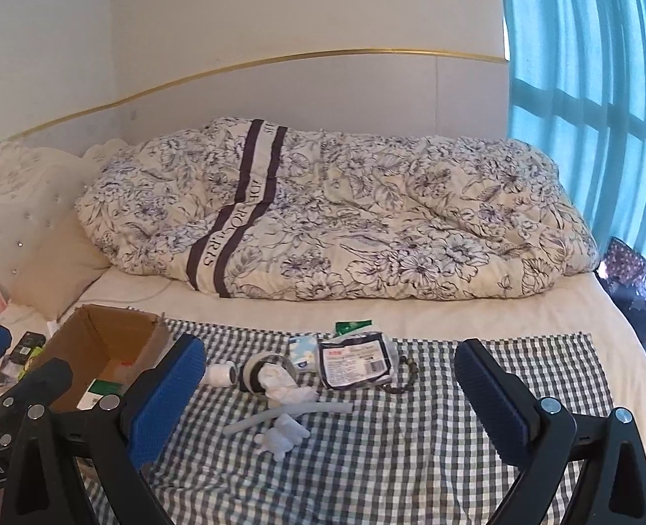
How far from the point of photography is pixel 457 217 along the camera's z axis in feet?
2.290

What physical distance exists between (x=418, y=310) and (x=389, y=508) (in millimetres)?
401

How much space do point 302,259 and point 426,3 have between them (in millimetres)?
1151

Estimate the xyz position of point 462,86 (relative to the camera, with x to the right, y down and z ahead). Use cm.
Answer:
(57.5, -72.3, 101.8)

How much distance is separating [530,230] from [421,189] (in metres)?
0.324

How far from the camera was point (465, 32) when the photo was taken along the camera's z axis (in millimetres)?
886

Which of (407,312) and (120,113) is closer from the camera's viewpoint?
(407,312)

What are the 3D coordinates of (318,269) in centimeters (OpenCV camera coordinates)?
(-0.9, 1.4, 66.3)

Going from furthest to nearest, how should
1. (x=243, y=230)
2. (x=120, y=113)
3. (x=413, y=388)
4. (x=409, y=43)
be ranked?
(x=120, y=113) → (x=409, y=43) → (x=243, y=230) → (x=413, y=388)

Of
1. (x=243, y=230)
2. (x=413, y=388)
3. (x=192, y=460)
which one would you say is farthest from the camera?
(x=243, y=230)

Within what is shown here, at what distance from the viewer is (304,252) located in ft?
2.355

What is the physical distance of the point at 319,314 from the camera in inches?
25.09

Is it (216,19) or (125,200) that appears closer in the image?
(125,200)

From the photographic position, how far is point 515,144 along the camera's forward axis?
0.761 m

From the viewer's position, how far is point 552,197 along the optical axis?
639 mm

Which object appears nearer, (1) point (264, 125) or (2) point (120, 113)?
(1) point (264, 125)

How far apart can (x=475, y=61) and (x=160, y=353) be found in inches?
55.54

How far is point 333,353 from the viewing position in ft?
1.585

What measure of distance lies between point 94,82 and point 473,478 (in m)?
2.130

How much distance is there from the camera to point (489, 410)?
0.077 meters

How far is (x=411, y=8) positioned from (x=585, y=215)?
136.4 centimetres

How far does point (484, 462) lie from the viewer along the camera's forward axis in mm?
314

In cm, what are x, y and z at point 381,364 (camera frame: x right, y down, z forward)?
(9.4, 16.5, 47.0)
